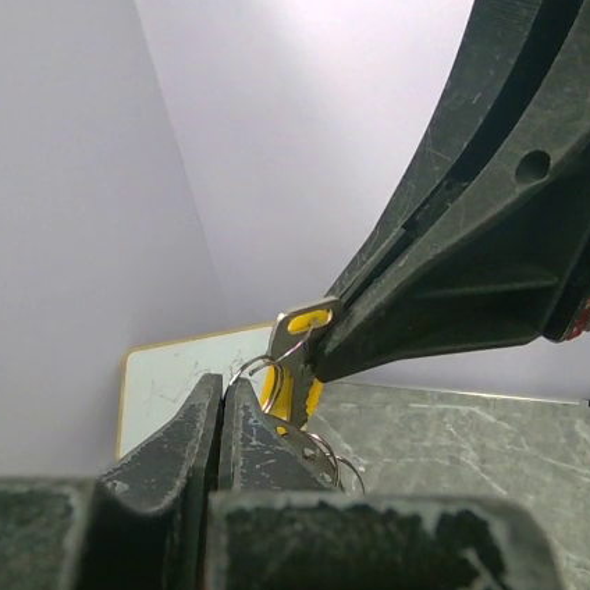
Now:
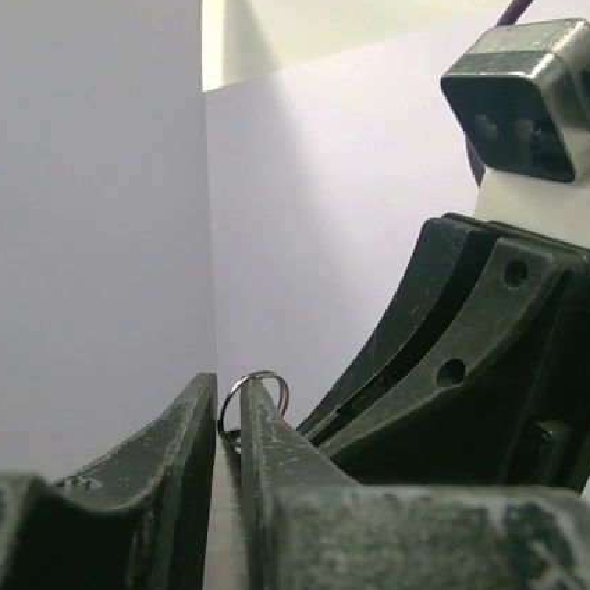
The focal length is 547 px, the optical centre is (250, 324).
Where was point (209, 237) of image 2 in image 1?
[149, 59]
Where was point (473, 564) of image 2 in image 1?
on the gripper
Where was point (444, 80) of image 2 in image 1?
moved
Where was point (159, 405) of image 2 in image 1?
[146, 260]
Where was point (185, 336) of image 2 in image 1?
[153, 181]
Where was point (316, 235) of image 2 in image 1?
[269, 34]
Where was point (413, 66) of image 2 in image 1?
out of view
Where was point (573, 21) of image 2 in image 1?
moved
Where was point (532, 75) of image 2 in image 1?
out of view
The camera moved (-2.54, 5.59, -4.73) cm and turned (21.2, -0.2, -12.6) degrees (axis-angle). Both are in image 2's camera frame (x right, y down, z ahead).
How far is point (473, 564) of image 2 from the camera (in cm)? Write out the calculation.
Match in image 1: it moves with the camera, so can't triangulate
Depth ≈ 3.1 cm
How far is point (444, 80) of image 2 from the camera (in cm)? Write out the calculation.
Match in image 1: it moved, so can't triangulate
Depth ≈ 17.1 cm
